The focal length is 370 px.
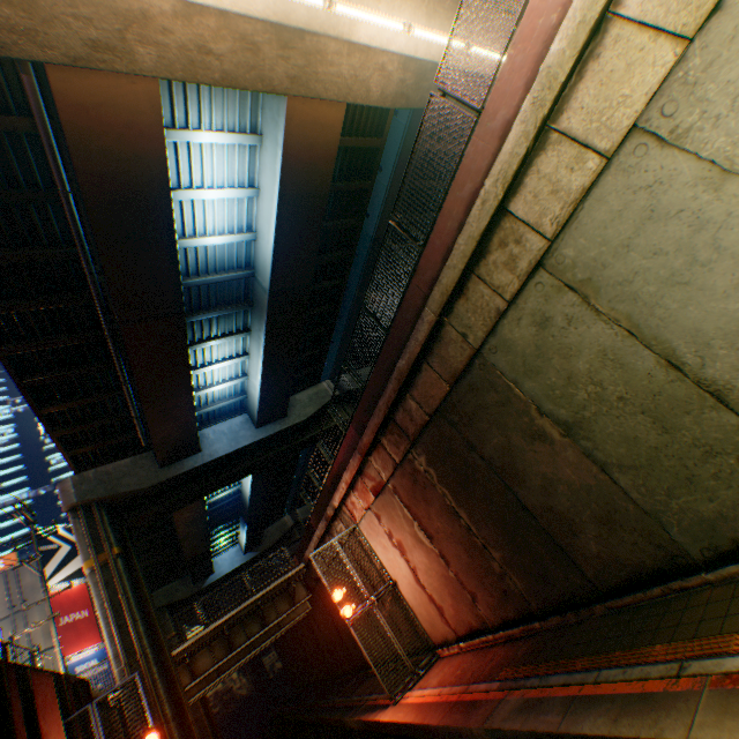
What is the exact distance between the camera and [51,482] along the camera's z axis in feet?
174

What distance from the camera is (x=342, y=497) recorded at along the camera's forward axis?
14258 mm

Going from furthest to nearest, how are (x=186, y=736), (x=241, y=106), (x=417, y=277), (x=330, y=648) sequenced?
1. (x=330, y=648)
2. (x=186, y=736)
3. (x=241, y=106)
4. (x=417, y=277)

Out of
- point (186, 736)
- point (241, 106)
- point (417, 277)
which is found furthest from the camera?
point (186, 736)

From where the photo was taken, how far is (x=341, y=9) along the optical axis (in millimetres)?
8359

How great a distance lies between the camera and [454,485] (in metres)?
9.17

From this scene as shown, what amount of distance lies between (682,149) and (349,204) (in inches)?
561

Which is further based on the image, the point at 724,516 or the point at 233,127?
the point at 233,127

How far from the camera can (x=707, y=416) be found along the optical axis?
4.83 meters

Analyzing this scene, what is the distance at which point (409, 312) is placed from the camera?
28.9 feet

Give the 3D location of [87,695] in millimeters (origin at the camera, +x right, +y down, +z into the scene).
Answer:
(-8315, 9607, 10883)

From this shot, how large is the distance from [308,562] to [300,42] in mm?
22421

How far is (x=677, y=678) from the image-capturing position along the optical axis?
4246 millimetres

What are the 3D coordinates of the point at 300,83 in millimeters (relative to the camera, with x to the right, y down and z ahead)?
(-1795, -7469, 9656)

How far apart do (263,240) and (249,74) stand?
598 cm

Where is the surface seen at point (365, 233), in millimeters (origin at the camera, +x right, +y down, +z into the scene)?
(-232, -7791, 21219)

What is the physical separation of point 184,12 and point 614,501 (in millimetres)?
12288

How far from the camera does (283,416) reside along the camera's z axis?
23859 millimetres

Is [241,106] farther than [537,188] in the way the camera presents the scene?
Yes

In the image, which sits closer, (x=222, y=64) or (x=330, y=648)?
(x=222, y=64)

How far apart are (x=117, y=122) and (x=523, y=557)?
13622 mm

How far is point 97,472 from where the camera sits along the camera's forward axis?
1875cm

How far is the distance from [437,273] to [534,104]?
3257 millimetres
